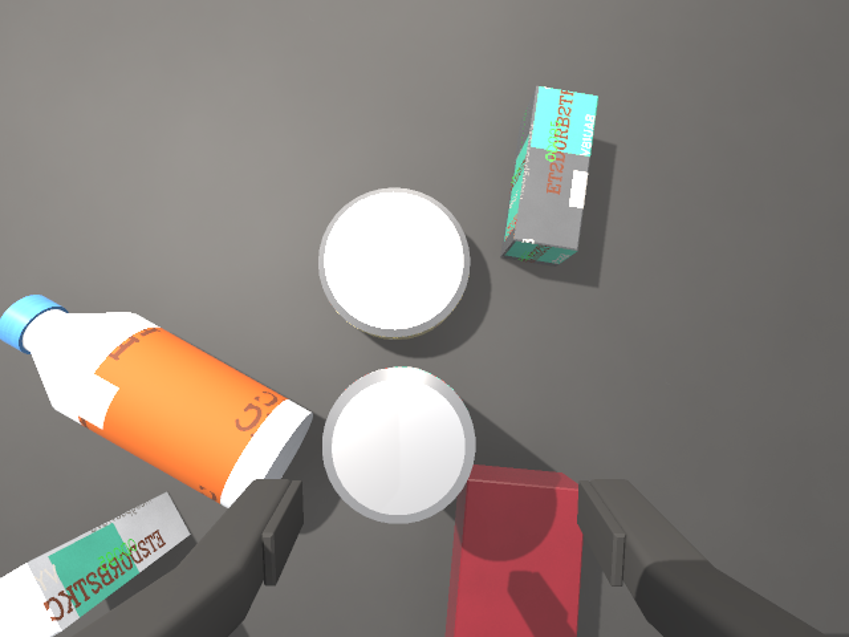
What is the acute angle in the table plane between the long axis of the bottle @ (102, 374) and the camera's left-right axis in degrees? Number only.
29
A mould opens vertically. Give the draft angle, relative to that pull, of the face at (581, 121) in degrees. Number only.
90
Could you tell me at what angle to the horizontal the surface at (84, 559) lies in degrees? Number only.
90
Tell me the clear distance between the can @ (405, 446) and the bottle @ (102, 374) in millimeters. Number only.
24
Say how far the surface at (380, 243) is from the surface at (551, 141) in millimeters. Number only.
109
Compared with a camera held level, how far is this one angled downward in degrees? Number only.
84
